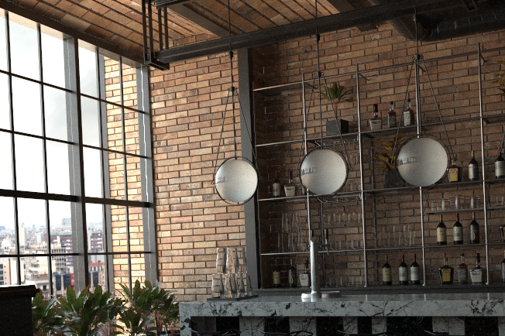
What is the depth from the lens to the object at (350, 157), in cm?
697.9
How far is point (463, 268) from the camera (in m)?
6.388
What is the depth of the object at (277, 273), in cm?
730.5
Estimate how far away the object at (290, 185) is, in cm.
718.4
